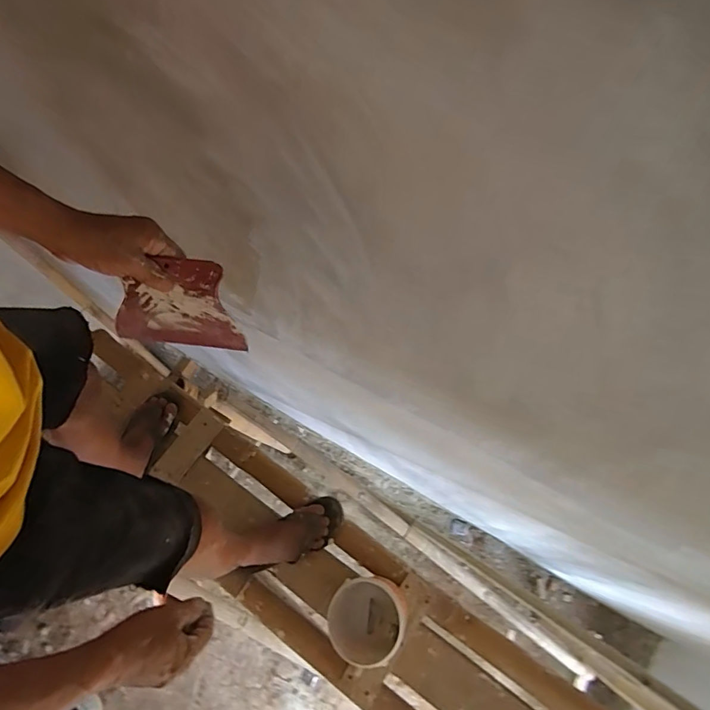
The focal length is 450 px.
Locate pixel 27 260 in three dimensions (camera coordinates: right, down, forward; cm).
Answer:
(-152.2, -44.0, 208.3)

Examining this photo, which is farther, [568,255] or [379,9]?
[568,255]

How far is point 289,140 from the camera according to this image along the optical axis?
496mm

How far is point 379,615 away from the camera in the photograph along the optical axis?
94.7cm

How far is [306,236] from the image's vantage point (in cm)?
67.0

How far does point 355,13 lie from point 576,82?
0.166 meters

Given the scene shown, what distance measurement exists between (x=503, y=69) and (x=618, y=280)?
0.711 feet

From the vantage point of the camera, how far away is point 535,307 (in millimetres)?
511

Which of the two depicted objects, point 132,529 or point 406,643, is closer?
point 132,529

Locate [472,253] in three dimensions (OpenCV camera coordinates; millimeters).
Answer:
(129, -111, 489)

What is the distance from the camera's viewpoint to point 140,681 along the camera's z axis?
1.578 ft

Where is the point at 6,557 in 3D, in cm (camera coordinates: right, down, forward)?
(-33.3, 19.4, 42.9)

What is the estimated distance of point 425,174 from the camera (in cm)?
43.0

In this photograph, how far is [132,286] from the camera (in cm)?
53.8

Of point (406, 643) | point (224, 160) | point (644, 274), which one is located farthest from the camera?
point (406, 643)

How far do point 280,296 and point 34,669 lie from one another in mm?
732

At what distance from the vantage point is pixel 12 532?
42.7cm

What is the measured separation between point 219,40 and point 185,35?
4.6 centimetres

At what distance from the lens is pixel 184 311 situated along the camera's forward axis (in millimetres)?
559

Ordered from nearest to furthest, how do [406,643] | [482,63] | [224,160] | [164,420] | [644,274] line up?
1. [482,63]
2. [644,274]
3. [224,160]
4. [406,643]
5. [164,420]

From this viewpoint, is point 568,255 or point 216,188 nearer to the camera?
point 568,255

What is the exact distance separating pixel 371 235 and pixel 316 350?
645 millimetres

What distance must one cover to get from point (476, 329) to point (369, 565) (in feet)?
2.279
